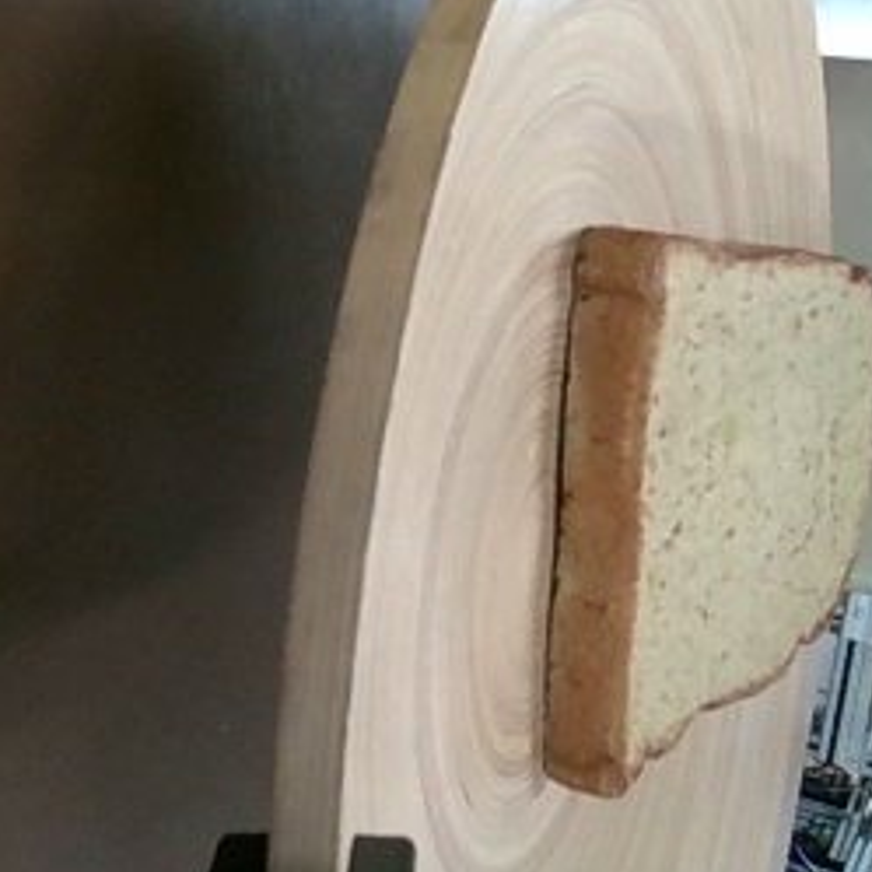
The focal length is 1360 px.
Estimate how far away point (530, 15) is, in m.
0.204
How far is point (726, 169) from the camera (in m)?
0.295
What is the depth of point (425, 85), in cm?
15.0
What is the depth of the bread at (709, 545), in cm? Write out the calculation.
Real size ≈ 9.6 cm
Endpoints: (695, 720), (735, 246)
Size in the image = √((735 − 695)² + (720 − 246)²) = 476 px
Depth = focal length × real size / size in the image = 1360 × 9.6 / 476 = 27.4 cm
